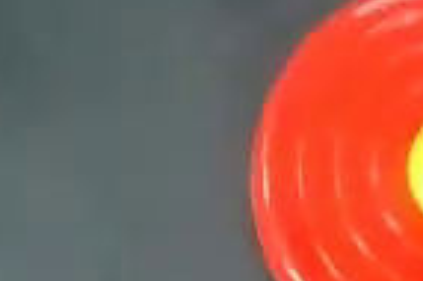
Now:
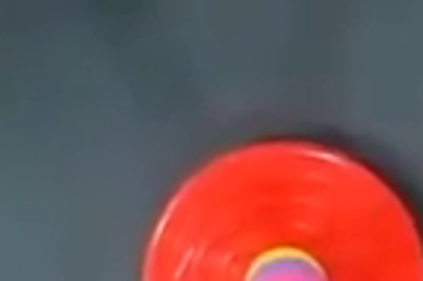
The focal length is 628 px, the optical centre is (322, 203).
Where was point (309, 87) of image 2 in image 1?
out of view
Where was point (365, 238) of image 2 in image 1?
out of view
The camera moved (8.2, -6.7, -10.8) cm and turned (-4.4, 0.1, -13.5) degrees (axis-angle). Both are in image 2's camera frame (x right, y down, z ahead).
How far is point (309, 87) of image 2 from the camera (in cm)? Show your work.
Match in image 1: out of view, so can't triangulate
Depth ≈ 38.3 cm
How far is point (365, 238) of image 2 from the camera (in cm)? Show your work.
Match in image 1: out of view, so can't triangulate
Depth ≈ 36.2 cm
